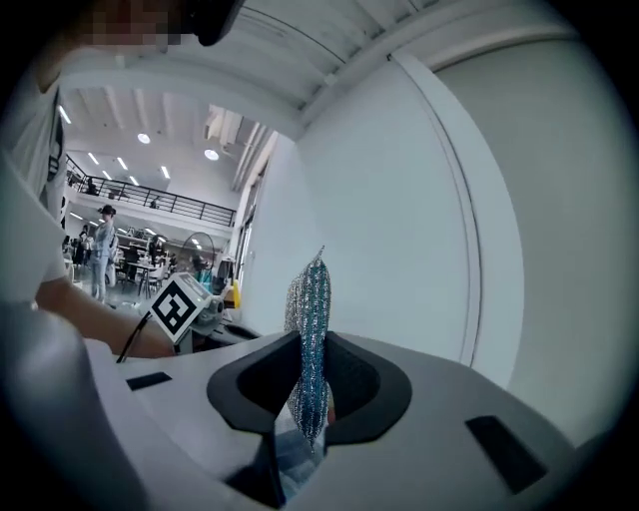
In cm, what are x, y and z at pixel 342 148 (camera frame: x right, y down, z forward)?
(14.0, -61.0, 75.8)

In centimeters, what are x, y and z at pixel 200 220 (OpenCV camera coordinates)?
(-429.6, -125.6, 461.2)

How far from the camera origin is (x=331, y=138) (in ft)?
2.856

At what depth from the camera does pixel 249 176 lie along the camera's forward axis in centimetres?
456.9

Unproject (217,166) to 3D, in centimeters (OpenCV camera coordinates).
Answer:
(-375.1, -327.9, 451.9)

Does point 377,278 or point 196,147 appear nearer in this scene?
point 377,278

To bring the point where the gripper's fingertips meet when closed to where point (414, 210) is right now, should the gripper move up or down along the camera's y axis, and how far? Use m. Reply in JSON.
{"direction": "up", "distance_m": 0.190}

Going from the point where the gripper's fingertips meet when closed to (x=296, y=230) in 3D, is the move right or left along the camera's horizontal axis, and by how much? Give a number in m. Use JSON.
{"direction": "left", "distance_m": 0.143}

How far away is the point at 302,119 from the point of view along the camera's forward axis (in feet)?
3.955

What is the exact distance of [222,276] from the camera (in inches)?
153.96

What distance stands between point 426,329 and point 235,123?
5.353m

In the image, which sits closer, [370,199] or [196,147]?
[370,199]

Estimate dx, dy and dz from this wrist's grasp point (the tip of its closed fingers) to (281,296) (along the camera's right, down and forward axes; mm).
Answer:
(-245, 232, 875)

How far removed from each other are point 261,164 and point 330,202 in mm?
4511

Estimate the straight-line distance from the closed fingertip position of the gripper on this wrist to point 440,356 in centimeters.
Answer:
40.3

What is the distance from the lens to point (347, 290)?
0.560 m

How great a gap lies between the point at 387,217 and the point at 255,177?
5.396 m

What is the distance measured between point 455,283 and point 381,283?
0.214 m

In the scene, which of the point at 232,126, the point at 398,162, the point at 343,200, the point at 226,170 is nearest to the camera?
the point at 398,162

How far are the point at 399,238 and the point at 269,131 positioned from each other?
13.833 feet

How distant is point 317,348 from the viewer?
0.094 meters

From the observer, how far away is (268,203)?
1.696 m

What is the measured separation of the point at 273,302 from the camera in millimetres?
1067

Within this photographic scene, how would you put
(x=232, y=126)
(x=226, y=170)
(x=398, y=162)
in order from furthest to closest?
(x=226, y=170) > (x=232, y=126) > (x=398, y=162)

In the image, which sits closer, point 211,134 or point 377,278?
point 377,278

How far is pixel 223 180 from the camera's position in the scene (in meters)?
4.824

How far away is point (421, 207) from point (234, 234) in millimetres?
5274
